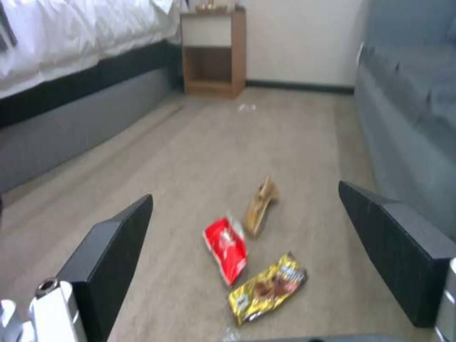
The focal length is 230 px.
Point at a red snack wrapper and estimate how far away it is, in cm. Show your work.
Position in the image: (225, 242)
Edge pixels: (215, 221), (240, 272)
Size in the image = sqrt((240 - 215)^2 + (272 - 221)^2) = 57 px
Physical size ≈ 14.9 cm
Distance from the camera = focal length * physical size / size in the image = 230 * 14.9 / 57 = 60.1 cm
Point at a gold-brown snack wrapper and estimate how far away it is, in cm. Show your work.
Position in the image: (260, 296)
Edge pixels: (233, 314), (301, 266)
Size in the image = sqrt((301 - 233)^2 + (314 - 266)^2) = 83 px
Physical size ≈ 19.4 cm
Distance from the camera = focal length * physical size / size in the image = 230 * 19.4 / 83 = 53.8 cm
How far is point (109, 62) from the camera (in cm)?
117.5
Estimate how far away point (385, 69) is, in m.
0.806
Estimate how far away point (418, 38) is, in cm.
132.5
